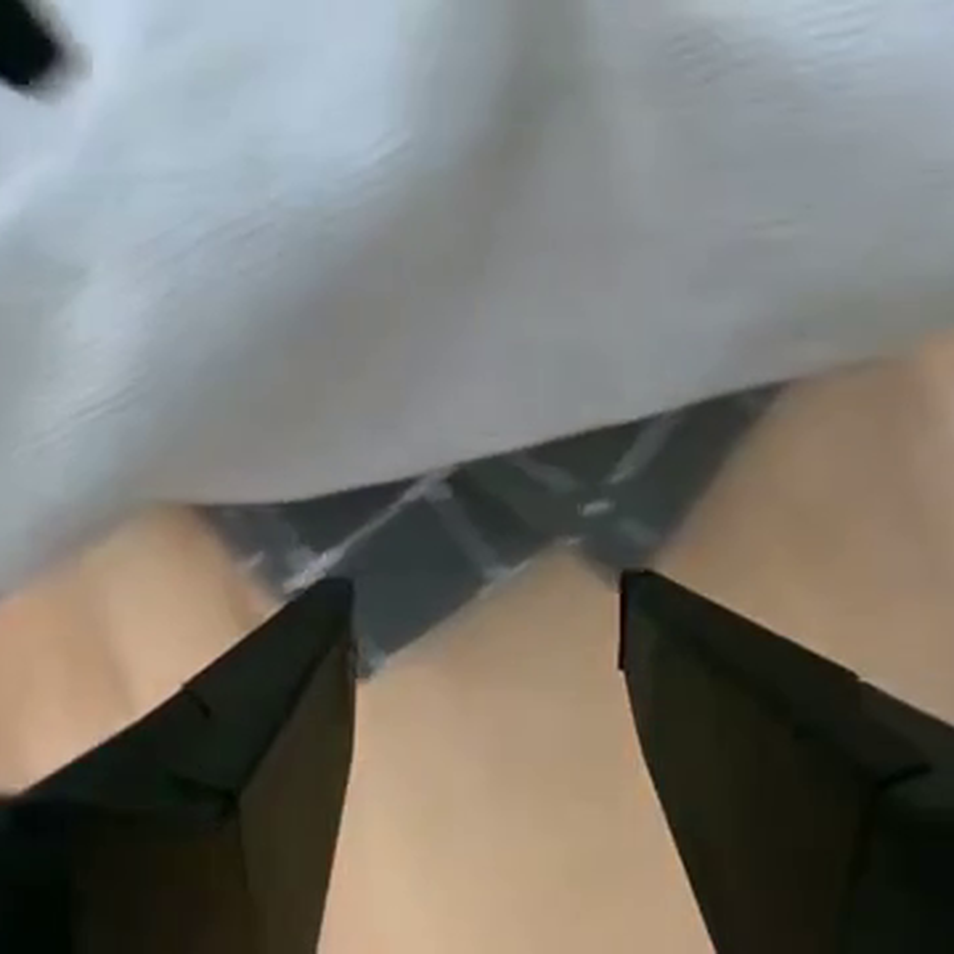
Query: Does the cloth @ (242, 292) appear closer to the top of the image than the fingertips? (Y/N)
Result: Y.
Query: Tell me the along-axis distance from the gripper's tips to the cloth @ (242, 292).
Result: That'd be 1.8cm.
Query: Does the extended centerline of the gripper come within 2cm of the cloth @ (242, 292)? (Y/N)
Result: N
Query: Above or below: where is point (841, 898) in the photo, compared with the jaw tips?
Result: Point (841, 898) appears below the jaw tips in the photo.
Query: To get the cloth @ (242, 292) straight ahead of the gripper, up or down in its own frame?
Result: Shift up.
